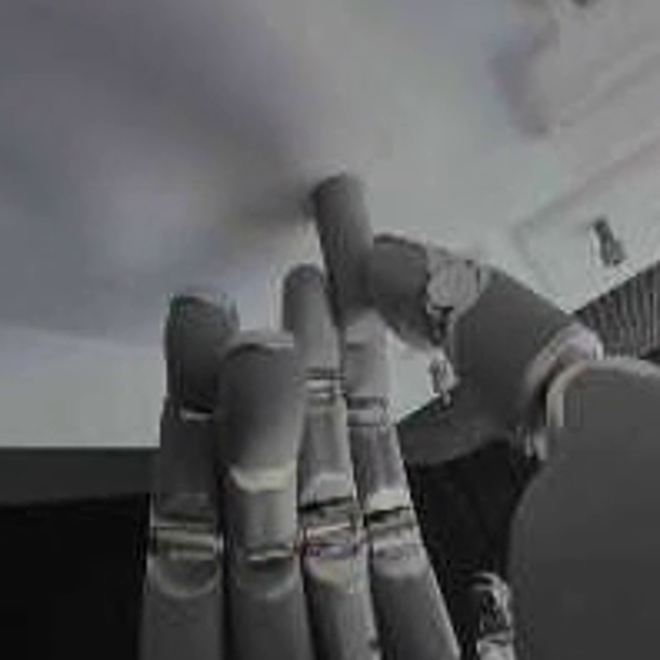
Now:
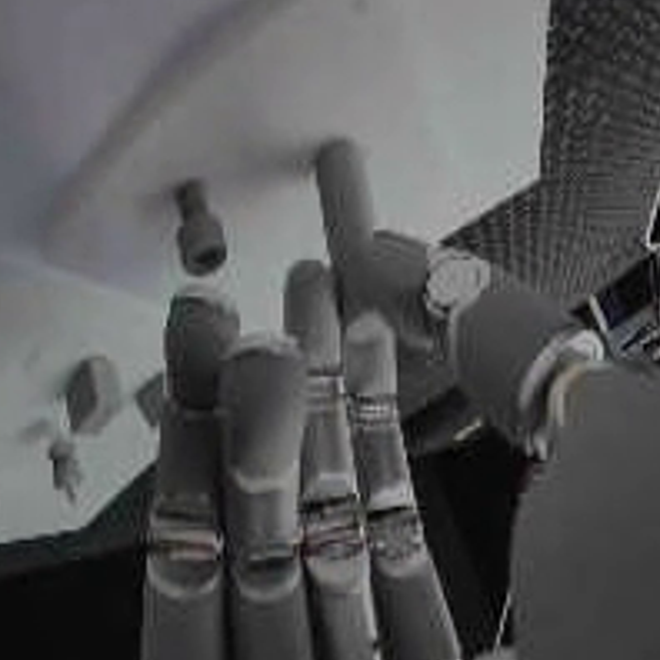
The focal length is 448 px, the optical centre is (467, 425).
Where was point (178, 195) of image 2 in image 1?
[591, 222]
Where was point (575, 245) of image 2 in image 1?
out of view
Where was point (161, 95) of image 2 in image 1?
[612, 175]
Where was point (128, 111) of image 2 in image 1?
[596, 181]
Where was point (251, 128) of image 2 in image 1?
[635, 193]
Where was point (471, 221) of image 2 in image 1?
out of view
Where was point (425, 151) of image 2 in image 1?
out of view
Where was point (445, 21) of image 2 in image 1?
out of view
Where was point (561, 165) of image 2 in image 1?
out of view
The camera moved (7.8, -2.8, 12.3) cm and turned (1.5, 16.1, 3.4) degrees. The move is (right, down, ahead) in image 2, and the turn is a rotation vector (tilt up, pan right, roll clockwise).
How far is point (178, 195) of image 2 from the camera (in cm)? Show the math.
Match in image 1: (591, 222)
Lens distortion: too large to triangulate
Depth ≈ 10.5 cm
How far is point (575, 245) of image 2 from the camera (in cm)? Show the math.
Match in image 1: out of view, so can't triangulate
Depth ≈ 37.1 cm
